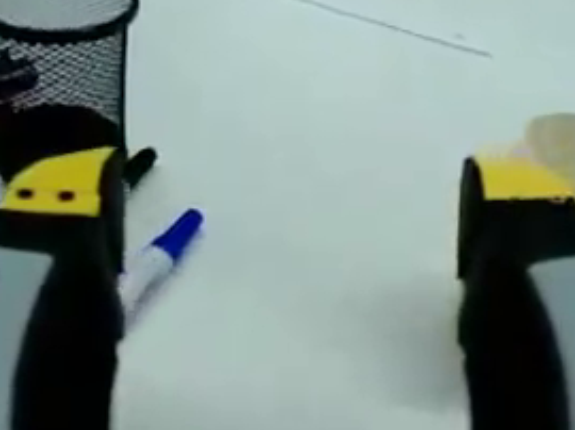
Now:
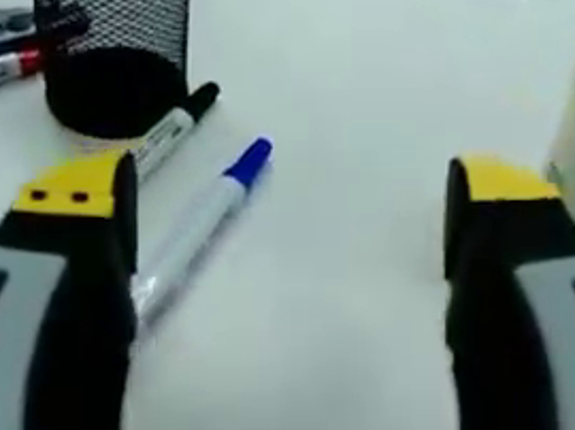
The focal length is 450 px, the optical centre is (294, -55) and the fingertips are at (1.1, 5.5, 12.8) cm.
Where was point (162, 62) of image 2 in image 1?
[104, 122]
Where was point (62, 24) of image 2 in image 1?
[11, 78]
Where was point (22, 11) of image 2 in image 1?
out of view
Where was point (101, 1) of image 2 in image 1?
[39, 66]
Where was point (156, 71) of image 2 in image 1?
[97, 130]
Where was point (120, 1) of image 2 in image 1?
[57, 68]
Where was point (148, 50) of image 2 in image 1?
[90, 109]
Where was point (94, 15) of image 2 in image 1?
[38, 74]
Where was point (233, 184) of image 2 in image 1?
[160, 254]
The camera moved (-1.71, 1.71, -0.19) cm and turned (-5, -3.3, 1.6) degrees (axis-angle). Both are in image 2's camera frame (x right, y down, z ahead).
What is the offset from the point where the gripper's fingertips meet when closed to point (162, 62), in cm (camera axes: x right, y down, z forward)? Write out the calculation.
In image 1: (104, 122)
Lens distortion: too large to triangulate
Depth: about 19.4 cm
Right of the camera: about -6.0 cm
Down from the camera: about 5.4 cm
From the fingertips = (right, down, depth) - fingertips = (-6.0, 5.4, 19.4) - (1.1, 5.5, 12.8) = (-7.1, -0.1, 6.6) cm
Would closing now pinch that exact spot? no
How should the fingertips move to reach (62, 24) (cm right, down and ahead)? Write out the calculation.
In image 1: (11, 78)
Lens distortion: too large to triangulate
Depth: about 16.9 cm
Right of the camera: about -9.7 cm
Down from the camera: about 3.3 cm
From the fingertips = (right, down, depth) - fingertips = (-9.7, 3.3, 16.9) - (1.1, 5.5, 12.8) = (-10.8, -2.2, 4.1) cm
Would closing now pinch that exact spot? no
